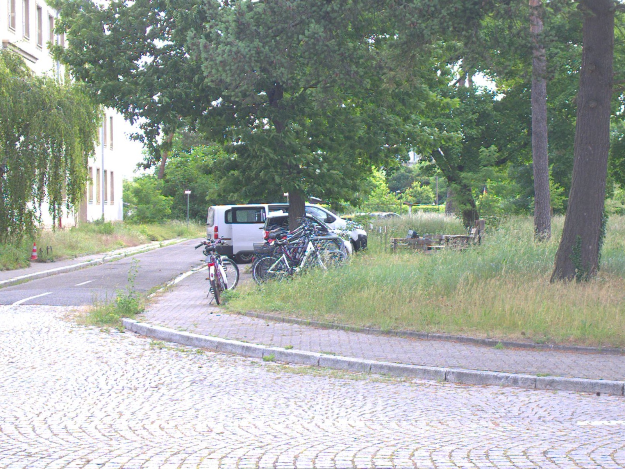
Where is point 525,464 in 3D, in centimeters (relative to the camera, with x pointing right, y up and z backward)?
(125, -134, -783)

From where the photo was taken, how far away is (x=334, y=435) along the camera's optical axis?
9.06m

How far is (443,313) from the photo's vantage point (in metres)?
15.9

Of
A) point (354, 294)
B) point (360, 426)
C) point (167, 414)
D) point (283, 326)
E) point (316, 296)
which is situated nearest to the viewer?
point (360, 426)

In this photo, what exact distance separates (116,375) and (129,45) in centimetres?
2104

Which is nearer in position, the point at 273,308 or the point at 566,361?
the point at 566,361

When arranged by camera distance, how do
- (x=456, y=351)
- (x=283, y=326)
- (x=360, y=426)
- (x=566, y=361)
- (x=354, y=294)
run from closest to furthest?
(x=360, y=426)
(x=566, y=361)
(x=456, y=351)
(x=283, y=326)
(x=354, y=294)

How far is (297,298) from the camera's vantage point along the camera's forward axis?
786 inches

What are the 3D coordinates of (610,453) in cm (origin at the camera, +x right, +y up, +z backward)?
(183, -134, -821)

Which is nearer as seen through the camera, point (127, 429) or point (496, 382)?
point (127, 429)

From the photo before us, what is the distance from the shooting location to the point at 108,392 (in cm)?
1166

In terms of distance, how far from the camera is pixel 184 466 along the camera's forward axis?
7.85 meters

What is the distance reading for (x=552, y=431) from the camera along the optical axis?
8976 mm

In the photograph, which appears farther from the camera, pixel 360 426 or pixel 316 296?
pixel 316 296

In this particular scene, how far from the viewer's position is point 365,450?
8.33 m

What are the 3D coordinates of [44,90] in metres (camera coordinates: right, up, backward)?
(-8.69, 4.63, -43.50)

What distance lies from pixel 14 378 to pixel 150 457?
4.56 meters

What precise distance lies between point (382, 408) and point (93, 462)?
2.98 metres

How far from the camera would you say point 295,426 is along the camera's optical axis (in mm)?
9413

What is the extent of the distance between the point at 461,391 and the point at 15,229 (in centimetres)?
3344

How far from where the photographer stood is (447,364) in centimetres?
1313

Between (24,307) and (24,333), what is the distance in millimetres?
4665

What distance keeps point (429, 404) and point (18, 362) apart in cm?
503
